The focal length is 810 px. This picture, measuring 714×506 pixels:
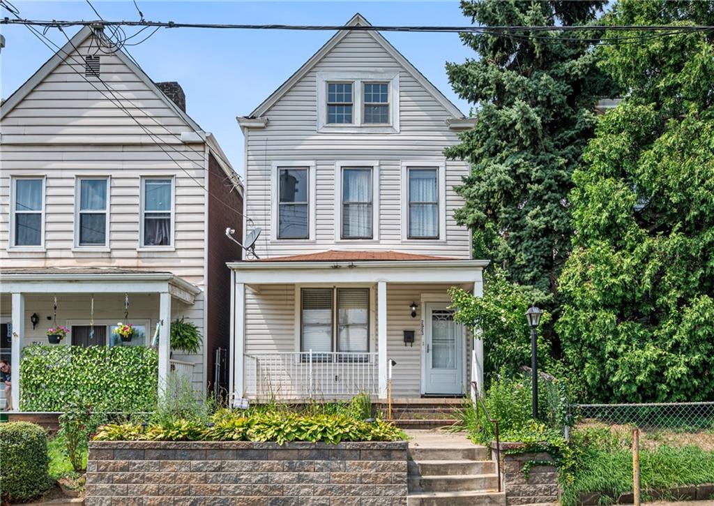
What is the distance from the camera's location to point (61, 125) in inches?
685

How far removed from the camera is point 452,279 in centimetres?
1541

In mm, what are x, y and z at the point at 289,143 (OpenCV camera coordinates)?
(-1483, -2412, 17797)

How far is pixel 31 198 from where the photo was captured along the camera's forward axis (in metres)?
17.4

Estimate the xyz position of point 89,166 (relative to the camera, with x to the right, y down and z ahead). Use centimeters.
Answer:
(-575, -186, 1738)

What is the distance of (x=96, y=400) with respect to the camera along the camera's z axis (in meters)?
14.6

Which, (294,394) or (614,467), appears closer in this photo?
(614,467)

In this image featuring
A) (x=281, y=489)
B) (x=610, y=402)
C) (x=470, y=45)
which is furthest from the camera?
(x=470, y=45)

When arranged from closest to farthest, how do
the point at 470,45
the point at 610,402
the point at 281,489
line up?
the point at 281,489, the point at 610,402, the point at 470,45

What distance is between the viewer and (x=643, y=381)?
1353 cm

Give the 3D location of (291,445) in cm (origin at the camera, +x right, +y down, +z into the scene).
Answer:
(-87, 258, 1081)

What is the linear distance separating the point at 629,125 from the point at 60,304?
39.5 feet

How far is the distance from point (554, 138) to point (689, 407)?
5.74 meters

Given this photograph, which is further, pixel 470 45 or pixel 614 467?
pixel 470 45

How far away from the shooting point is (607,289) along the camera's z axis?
553 inches

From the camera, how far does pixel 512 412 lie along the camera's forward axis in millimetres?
11914

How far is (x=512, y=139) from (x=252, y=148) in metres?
5.66

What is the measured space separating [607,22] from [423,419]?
26.9ft

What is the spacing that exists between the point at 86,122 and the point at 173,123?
1.89 m

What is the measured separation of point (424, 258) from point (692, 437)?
6.02 metres

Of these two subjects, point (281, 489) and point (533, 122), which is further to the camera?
point (533, 122)

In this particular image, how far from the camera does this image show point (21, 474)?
34.6ft

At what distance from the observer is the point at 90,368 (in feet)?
48.1
